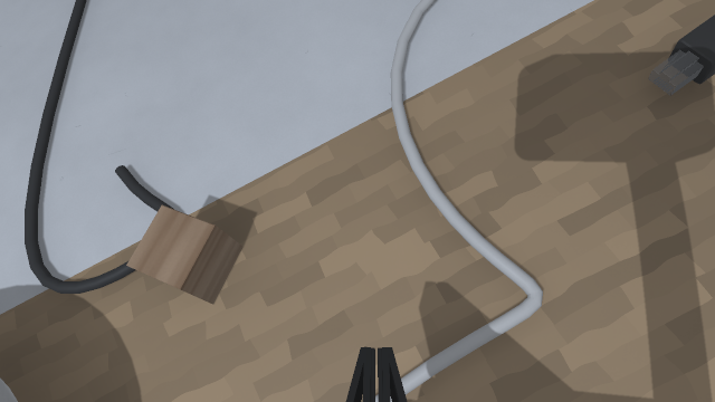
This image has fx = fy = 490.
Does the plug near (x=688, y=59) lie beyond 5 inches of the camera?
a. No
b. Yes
b
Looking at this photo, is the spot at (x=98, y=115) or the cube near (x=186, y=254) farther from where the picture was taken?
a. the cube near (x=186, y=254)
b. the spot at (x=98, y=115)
b
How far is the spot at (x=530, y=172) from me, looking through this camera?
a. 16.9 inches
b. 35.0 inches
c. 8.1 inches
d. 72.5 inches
c
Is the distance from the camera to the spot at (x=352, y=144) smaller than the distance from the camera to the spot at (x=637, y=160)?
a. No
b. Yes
a
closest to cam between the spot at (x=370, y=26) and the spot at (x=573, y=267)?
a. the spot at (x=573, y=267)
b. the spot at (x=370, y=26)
a
